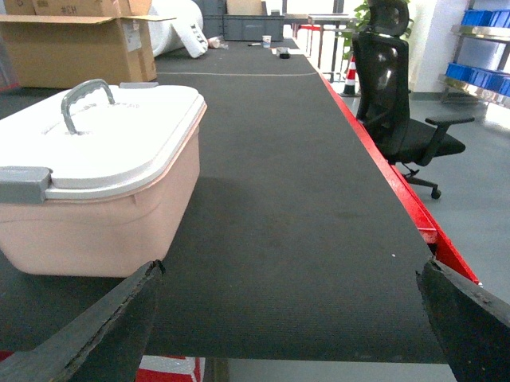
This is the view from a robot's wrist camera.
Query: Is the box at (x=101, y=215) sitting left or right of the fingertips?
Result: That's left.
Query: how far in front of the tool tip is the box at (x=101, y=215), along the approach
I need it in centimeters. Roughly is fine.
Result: 18 cm forward.
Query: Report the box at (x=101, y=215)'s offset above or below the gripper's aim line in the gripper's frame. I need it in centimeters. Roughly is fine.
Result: Move 10 cm down.
